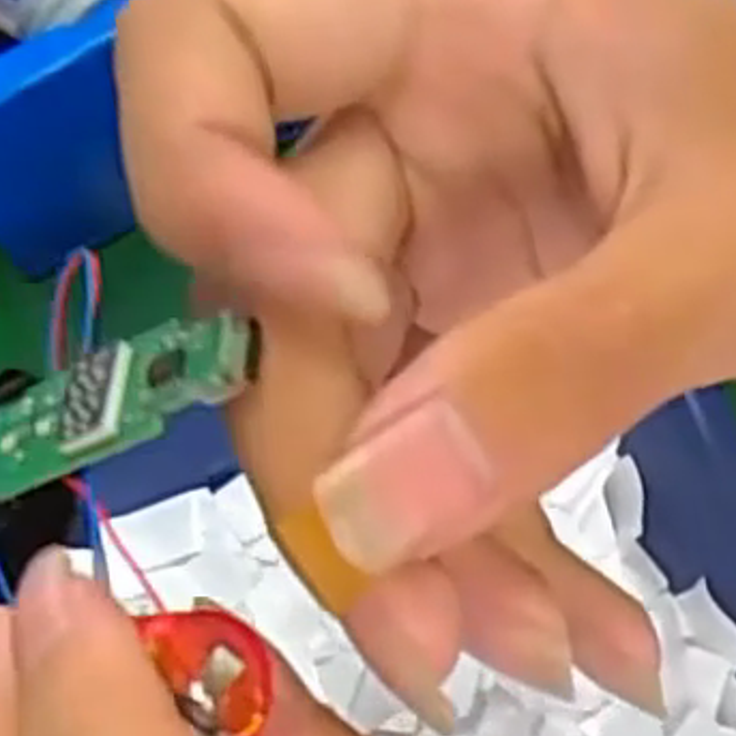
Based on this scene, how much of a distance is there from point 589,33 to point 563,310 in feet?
0.123

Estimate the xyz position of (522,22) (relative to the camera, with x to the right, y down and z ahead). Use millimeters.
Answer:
(18, -41, 158)

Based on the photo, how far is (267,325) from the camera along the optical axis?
15.1cm

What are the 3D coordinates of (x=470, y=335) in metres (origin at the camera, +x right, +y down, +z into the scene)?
(0.011, -0.004, 0.143)

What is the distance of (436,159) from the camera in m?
0.170

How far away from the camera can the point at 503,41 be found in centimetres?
15.9

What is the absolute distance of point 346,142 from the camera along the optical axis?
0.553 ft

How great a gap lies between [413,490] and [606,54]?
0.060m

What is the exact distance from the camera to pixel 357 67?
0.527 ft

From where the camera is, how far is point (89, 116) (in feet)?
0.994

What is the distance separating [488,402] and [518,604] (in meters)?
0.027

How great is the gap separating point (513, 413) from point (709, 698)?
0.556 ft

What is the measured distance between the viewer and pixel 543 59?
0.161m

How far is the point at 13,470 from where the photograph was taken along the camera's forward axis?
6.40 inches

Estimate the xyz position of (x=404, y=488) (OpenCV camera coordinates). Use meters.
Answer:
(0.004, 0.012, 0.137)

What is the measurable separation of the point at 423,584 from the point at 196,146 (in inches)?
2.06

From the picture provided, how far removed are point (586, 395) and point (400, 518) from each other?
0.025 meters

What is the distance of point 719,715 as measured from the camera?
0.940 ft
